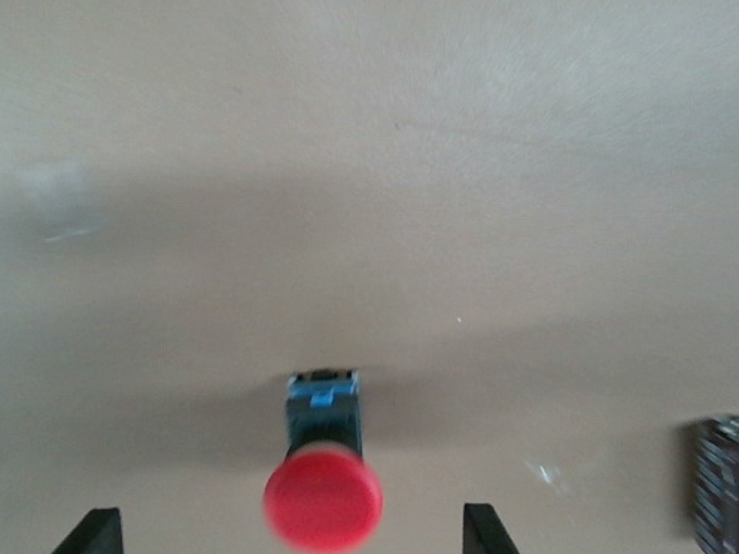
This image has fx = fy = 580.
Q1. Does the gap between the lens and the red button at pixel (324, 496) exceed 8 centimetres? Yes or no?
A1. yes

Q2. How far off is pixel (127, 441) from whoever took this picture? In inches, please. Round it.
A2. about 10 inches

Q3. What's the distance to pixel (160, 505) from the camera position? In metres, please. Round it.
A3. about 0.26 metres

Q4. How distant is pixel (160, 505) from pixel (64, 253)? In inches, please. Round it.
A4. about 5 inches

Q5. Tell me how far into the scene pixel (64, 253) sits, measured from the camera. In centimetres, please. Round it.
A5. about 23 centimetres

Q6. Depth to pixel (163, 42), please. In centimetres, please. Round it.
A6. about 22 centimetres

